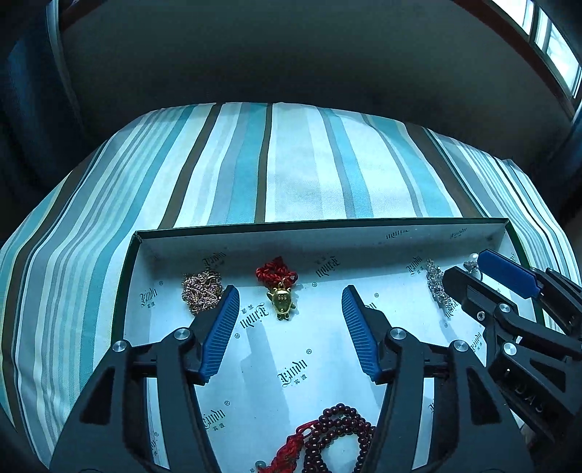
[request] Distance of point (358, 85) from the lens? A rough figure will do. Don't use digits.
[reply] Thirty-five centimetres
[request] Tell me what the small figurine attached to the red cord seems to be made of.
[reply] It seems to be made of shiny gold-coloured metal.
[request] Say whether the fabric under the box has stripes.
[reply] Yes, it does.
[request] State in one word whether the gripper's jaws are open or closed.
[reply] Open
[request] Let me know the depth of the gold charm at (281, 301). A rough figure will do. Don't use digits.
[reply] Thirteen centimetres
[request] Say whether point (373, 319) is located less than 6 centimetres from the camera that shot this. Return a boolean.
[reply] False
